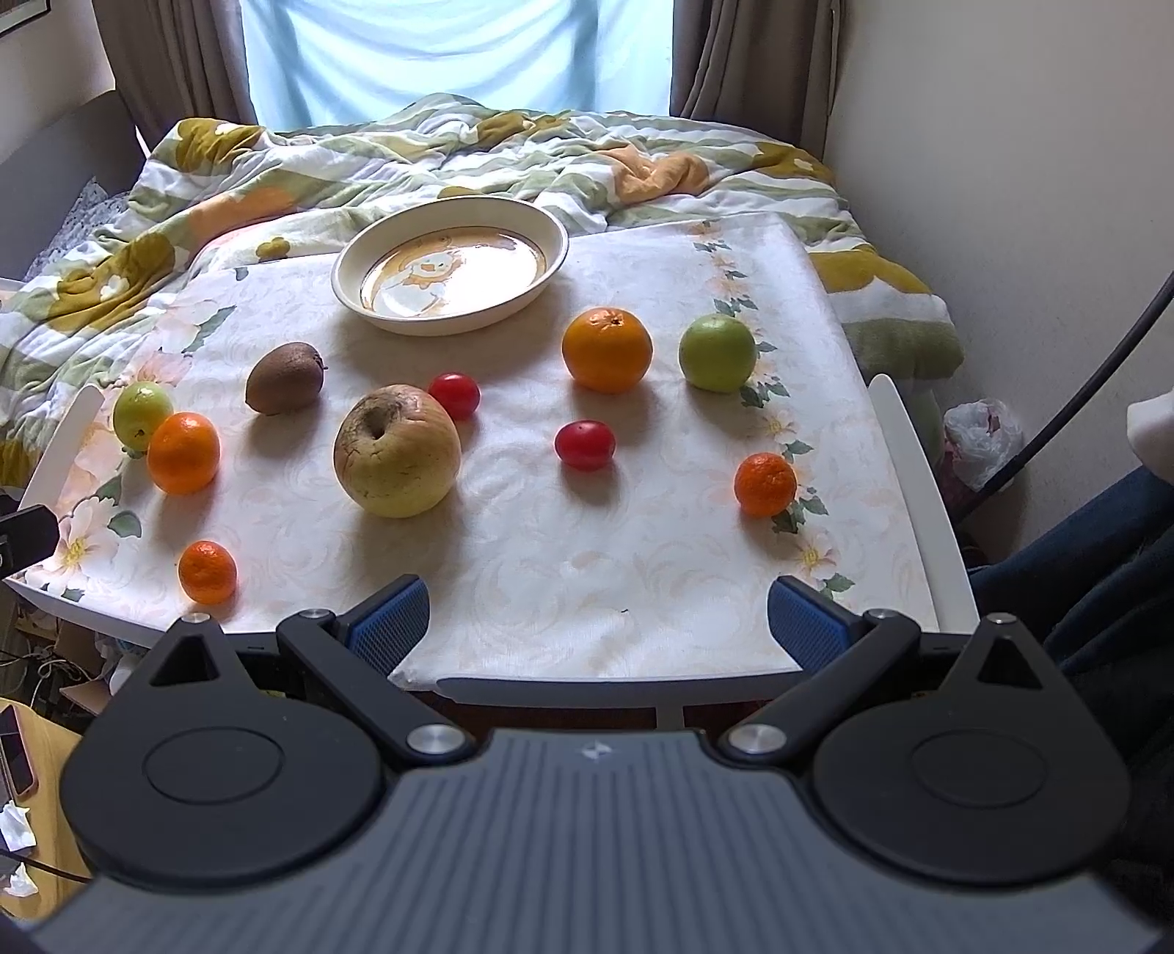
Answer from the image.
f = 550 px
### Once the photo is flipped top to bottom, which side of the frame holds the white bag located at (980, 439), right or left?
right

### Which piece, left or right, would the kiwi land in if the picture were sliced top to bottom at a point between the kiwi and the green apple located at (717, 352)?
left

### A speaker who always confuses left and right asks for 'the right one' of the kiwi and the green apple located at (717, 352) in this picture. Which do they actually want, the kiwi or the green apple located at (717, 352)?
the kiwi

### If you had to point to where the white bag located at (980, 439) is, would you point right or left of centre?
right

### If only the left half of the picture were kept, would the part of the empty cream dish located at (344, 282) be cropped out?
no

